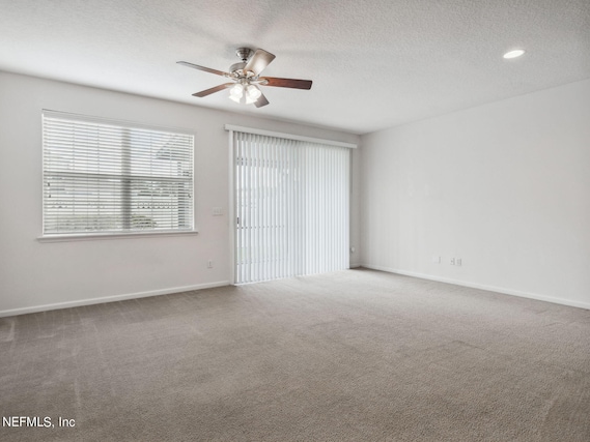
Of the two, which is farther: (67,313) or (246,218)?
(246,218)

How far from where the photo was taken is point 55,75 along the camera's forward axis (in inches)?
152

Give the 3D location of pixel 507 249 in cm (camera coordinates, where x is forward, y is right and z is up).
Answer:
(484, 305, -42)

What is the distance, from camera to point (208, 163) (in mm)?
5189

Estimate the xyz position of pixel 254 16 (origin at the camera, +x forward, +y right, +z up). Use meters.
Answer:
(2.70, -0.33, 1.65)

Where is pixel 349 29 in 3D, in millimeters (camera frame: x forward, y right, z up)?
(2910, 475, 1658)

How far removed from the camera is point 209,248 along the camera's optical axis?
5.23 metres

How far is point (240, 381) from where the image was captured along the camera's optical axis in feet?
7.76

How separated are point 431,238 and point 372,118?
2.31 meters

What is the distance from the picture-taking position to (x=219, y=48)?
10.6 ft

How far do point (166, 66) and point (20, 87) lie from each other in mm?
1774

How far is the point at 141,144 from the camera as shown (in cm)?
467

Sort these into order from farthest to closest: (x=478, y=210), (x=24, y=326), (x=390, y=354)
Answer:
(x=478, y=210)
(x=24, y=326)
(x=390, y=354)

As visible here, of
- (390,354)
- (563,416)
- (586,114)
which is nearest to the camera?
(563,416)

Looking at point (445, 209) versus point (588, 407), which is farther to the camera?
point (445, 209)

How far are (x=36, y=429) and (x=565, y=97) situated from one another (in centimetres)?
602

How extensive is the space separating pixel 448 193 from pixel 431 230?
0.69 meters

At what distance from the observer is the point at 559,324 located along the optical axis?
140 inches

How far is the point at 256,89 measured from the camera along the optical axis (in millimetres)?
3298

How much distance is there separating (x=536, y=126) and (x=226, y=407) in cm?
501

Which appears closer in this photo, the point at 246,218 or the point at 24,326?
the point at 24,326

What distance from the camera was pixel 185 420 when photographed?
192cm

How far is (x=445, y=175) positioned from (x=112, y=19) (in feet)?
16.4
